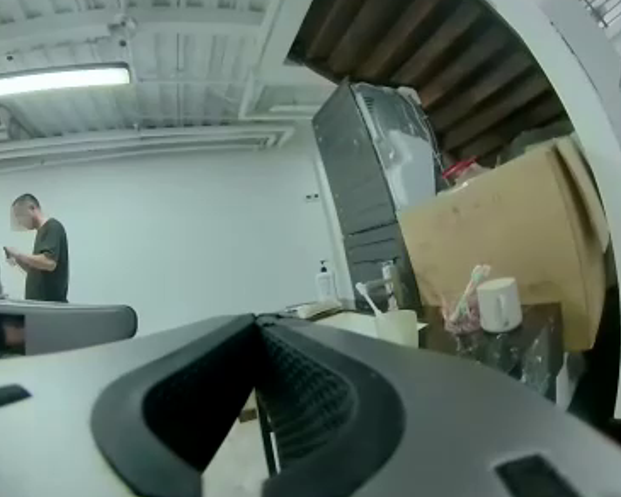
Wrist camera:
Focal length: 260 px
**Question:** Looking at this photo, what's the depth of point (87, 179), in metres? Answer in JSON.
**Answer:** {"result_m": 2.06}

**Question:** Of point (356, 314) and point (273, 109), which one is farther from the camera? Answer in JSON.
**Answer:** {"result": "point (273, 109)"}

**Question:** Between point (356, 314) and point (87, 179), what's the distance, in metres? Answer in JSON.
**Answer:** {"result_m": 2.93}

